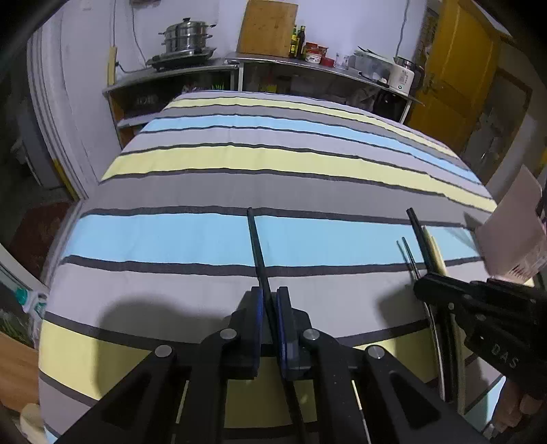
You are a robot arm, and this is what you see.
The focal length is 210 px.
Tell me how far into the scene the surface at [415, 128] sits, measured from the camera. [inches] No need to be exact. Just the number. 43
What depth does the camera see the surface at [201, 106] at in inches? No need to be exact. Just the number. 12
Is the surface at [236, 63] or is the surface at [364, 327] the farther one from the camera? surface at [236, 63]
From this vantage point, how far off is the surface at [368, 85] in inches? No need to be exact. Just the number. 39
Say which is nearer to the lens: the surface at [409, 253] or the surface at [111, 287]. surface at [111, 287]
Let me check the distance from the surface at [111, 287] to the surface at [201, 106]. [inches] No need to be exact. Just the number. 13
